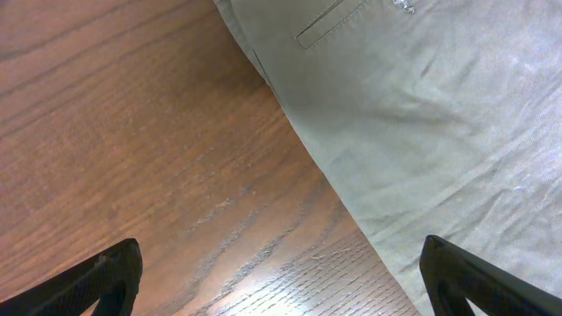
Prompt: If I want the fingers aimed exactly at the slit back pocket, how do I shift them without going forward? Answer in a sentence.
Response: The alignment correction needed for the slit back pocket in the gripper frame is 2.3cm to the right and 7.1cm up.

